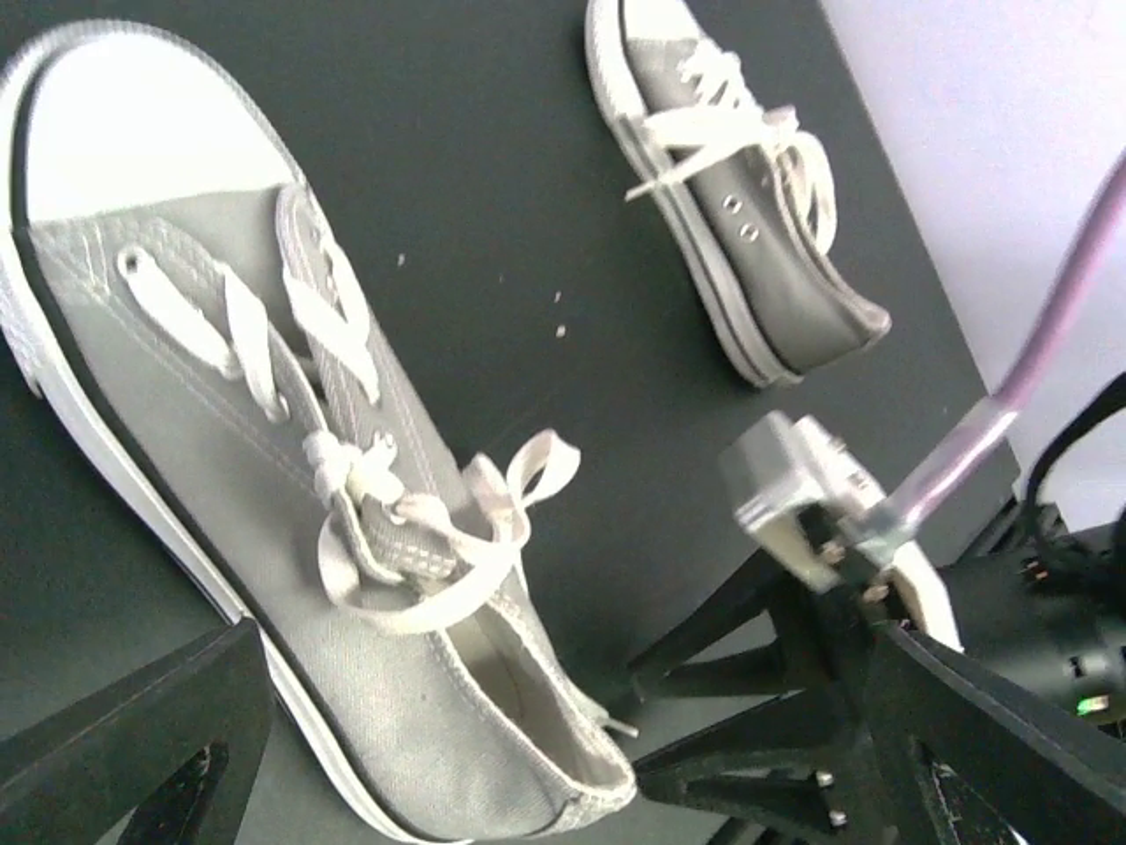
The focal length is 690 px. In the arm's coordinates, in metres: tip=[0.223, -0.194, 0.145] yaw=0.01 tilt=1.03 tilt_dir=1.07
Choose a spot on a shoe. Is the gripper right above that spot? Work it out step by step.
Shoe: at (736, 180)
Where the gripper would land: (280, 688)
Offset right in the picture: about 0.181 m
Offset up in the picture: about 0.253 m
Picture right, in the arm's axes = (cos(yaw), sin(yaw)) = (cos(0.01), sin(0.01)) = (1.000, 0.010)
Picture up, in the arm's axes = (-sin(yaw), cos(yaw)) = (-0.010, 1.000)
Move = offset right * picture right + offset up * picture up = 0.181 * (1.000, 0.010) + 0.253 * (-0.010, 1.000) = (0.178, 0.255) m
Target = tip + move = (0.223, -0.194) + (0.178, 0.255) = (0.401, 0.061) m
Distance to move = sqrt(0.178^2 + 0.255^2) = 0.311 m
Lined up (within 0.02 m)? 0.311 >= 0.02, so no
